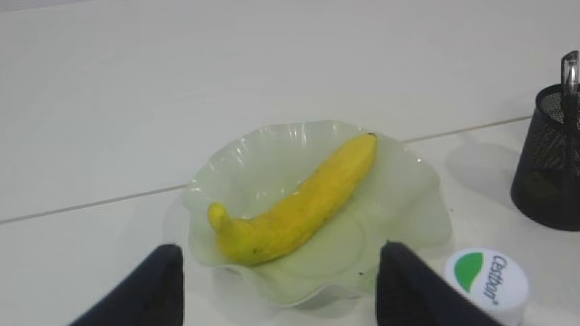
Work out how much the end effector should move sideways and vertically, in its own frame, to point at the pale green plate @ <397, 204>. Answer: Right 10.8 cm, down 13.2 cm.
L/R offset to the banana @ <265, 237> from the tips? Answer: Left 0.9 cm.
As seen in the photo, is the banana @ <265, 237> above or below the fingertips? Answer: Above.
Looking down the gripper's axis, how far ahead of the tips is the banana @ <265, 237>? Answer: Approx. 24.5 cm.
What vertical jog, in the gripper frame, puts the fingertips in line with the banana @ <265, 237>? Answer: Down 13.3 cm.
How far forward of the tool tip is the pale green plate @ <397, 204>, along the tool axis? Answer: Approx. 30.0 cm.
